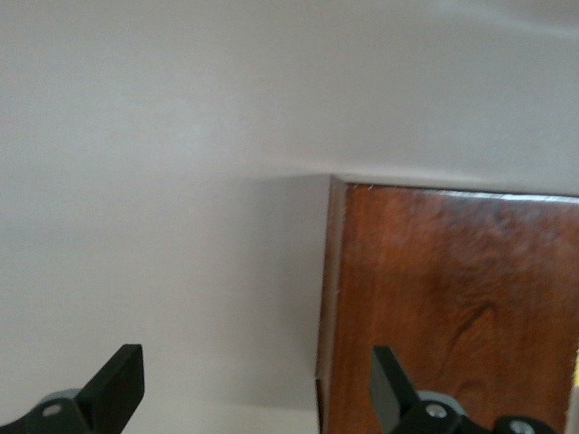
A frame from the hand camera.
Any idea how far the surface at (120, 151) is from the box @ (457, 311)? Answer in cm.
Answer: 52.5 centimetres
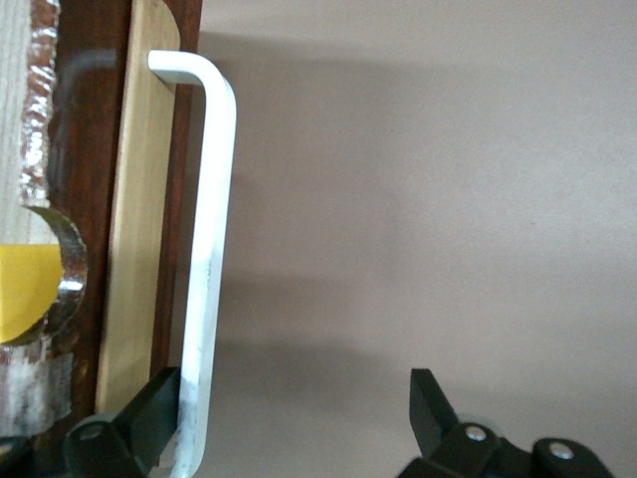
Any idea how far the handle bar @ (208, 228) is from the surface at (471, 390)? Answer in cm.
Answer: 22.0 centimetres
